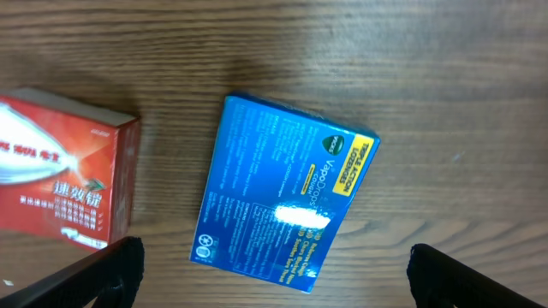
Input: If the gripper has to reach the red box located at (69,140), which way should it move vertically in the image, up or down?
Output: up
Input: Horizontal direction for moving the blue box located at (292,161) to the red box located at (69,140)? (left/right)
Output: left
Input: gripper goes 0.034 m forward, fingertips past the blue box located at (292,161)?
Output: no
